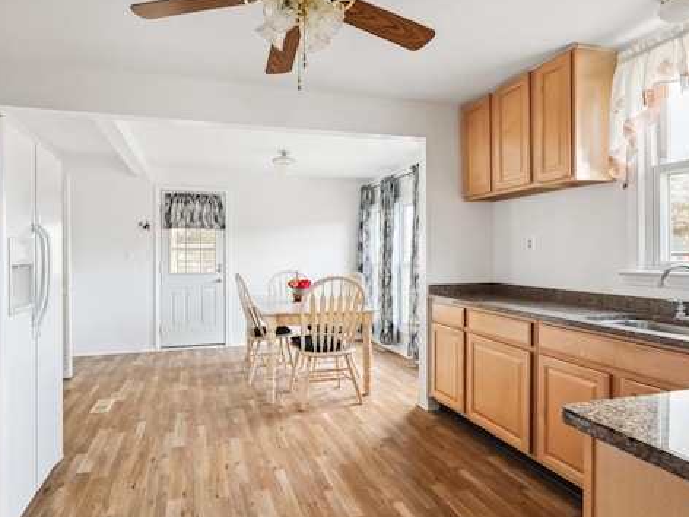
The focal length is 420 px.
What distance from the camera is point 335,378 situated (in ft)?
11.3

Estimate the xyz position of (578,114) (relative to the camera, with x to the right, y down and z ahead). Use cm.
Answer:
(129, -80, 245)

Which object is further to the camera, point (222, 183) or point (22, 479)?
point (222, 183)

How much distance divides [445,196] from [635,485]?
9.07ft

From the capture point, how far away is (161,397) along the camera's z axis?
337 centimetres

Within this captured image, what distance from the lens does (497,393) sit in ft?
8.48

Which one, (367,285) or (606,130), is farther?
(367,285)

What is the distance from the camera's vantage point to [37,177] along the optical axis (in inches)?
75.3

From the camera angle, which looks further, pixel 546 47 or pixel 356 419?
pixel 356 419

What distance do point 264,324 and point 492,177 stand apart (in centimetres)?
209

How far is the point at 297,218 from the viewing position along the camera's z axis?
18.7 ft

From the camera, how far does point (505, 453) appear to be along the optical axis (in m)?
2.60

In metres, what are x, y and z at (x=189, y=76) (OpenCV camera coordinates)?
(-1.03, -1.20, 2.65)

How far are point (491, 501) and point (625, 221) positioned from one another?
1.70 meters

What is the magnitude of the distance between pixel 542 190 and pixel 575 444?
63.7 inches

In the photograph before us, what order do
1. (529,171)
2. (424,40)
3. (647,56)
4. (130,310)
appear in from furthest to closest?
(130,310), (529,171), (647,56), (424,40)

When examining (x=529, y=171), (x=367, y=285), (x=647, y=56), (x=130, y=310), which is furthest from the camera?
(x=367, y=285)

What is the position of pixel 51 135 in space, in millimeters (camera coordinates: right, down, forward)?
(-2571, -1080, 3426)

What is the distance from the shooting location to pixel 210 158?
463 cm

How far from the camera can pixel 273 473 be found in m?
2.26

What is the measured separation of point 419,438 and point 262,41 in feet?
8.51

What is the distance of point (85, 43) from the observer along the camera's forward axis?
2176 millimetres

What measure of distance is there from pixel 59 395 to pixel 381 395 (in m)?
2.39
